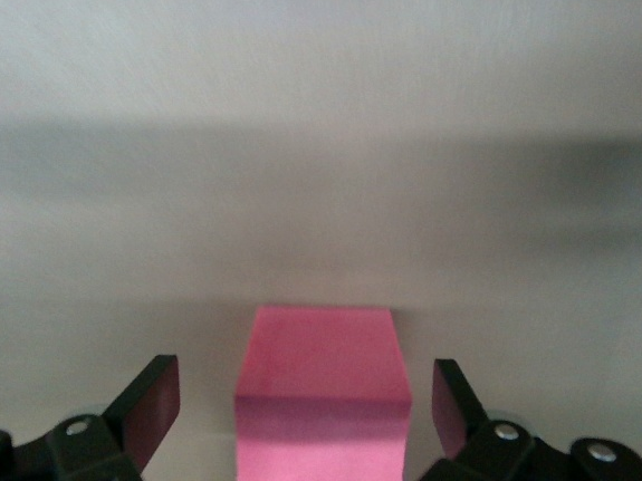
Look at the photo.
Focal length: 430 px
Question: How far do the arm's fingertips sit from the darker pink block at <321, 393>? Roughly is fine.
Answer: Approximately 1 inch.

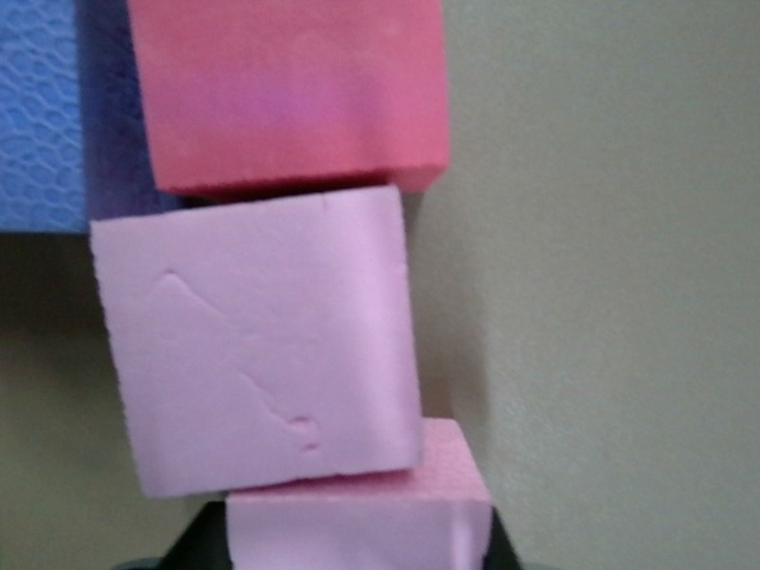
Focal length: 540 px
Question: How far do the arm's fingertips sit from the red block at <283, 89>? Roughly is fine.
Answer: Approximately 5 inches.

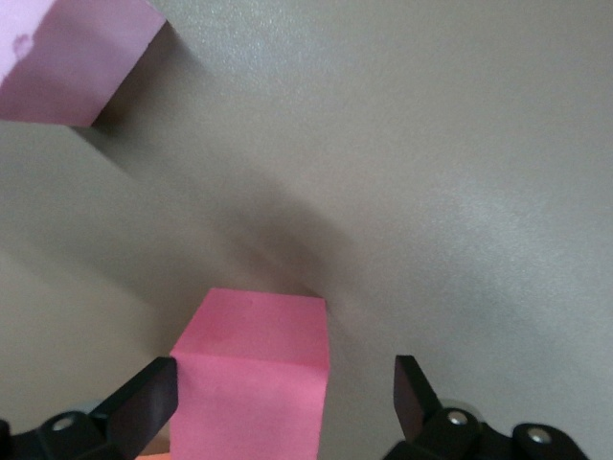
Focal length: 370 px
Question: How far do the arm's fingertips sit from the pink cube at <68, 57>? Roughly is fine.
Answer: Approximately 6 inches.

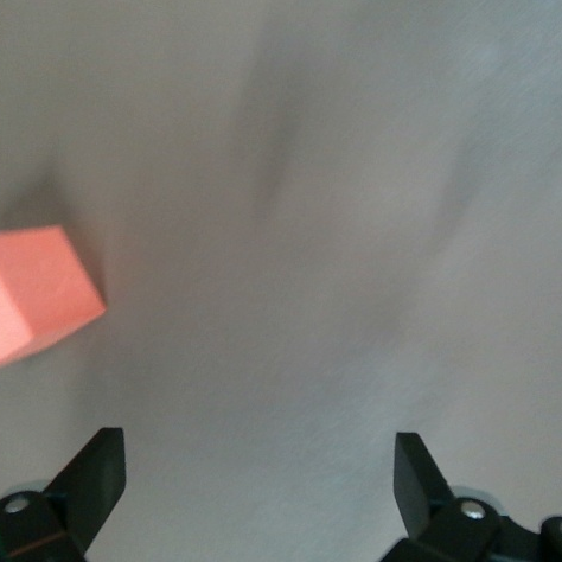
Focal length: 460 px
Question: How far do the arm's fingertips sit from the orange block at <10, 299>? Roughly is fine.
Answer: Approximately 7 inches.

